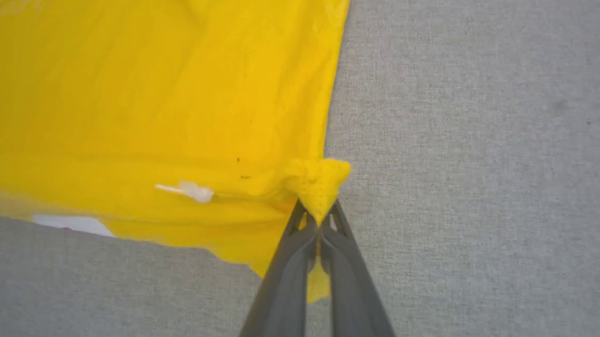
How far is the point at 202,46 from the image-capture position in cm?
20.8

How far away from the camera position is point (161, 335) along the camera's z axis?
16.1cm

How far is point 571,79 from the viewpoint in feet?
0.549

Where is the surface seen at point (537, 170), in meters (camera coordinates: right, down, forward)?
(0.148, 0.001, 0.153)

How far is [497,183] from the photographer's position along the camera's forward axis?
0.504ft

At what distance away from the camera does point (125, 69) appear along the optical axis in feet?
0.710

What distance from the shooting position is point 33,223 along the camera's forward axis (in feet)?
0.635

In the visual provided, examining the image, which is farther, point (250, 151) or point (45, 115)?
point (45, 115)

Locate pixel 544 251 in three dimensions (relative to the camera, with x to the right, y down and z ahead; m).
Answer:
(0.143, 0.049, 0.142)

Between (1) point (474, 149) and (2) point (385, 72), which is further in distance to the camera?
(2) point (385, 72)

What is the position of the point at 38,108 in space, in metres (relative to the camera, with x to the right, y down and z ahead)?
(-0.220, -0.050, 0.214)

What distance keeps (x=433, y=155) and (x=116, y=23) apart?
0.291 metres

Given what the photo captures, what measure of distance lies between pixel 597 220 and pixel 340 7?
0.219 meters

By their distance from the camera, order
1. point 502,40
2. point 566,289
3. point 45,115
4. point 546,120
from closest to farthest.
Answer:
point 566,289, point 546,120, point 502,40, point 45,115

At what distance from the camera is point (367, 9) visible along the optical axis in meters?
0.206

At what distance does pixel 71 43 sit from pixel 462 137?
0.338 m

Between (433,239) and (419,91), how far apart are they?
9.9cm

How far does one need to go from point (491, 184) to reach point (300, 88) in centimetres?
13.8

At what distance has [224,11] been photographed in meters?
0.215

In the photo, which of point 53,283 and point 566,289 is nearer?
point 566,289

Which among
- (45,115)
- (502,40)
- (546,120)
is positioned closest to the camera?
(546,120)

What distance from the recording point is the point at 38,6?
0.837ft

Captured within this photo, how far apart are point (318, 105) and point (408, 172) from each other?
7.3cm
